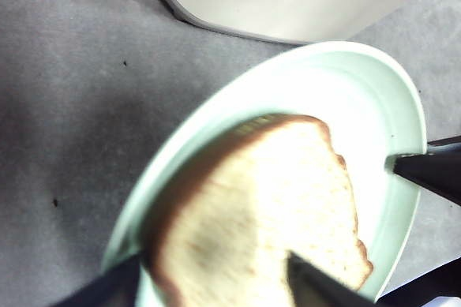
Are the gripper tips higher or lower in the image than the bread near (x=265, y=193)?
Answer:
Lower
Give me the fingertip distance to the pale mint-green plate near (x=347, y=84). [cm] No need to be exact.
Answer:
12 cm
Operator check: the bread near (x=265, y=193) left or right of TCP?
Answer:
Right
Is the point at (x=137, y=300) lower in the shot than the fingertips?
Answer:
Yes
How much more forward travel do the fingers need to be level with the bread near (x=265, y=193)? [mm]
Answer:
23 mm
